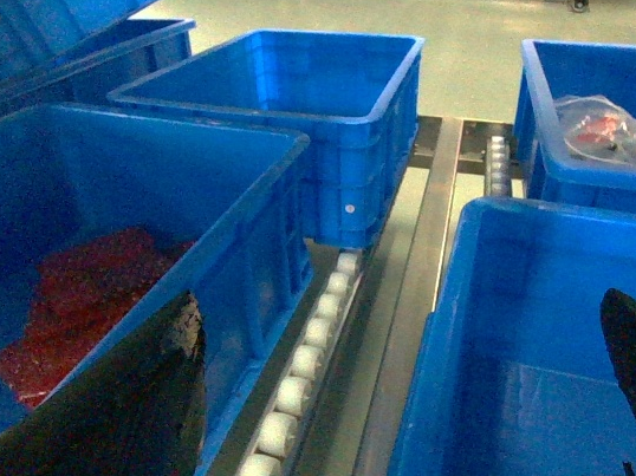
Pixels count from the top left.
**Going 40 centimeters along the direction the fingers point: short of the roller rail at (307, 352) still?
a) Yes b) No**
b) No

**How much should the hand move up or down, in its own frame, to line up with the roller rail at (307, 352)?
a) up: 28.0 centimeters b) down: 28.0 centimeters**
b) down: 28.0 centimeters

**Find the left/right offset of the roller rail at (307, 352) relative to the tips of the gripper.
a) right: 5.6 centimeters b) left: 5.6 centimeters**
b) left: 5.6 centimeters

